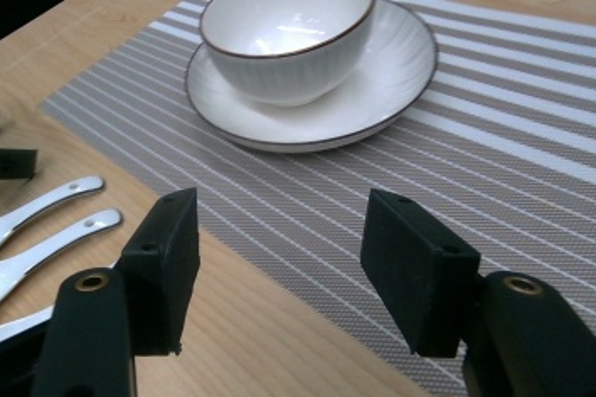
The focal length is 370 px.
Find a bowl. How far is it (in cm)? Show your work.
Pixel: (271, 56)
Edges: (207, 52), (362, 52)
Apparent size = 362 - 207 = 155 px
True size: about 9.6 cm
Distance = focal length * true size / apparent size = 370 * 9.6 / 155 = 22.9 cm
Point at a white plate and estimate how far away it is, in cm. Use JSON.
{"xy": [315, 127], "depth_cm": 26.3}
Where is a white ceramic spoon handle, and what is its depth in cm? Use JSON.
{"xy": [88, 184], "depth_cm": 27.4}
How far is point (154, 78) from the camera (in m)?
0.35
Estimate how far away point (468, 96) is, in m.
0.26
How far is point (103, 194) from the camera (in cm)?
27.5
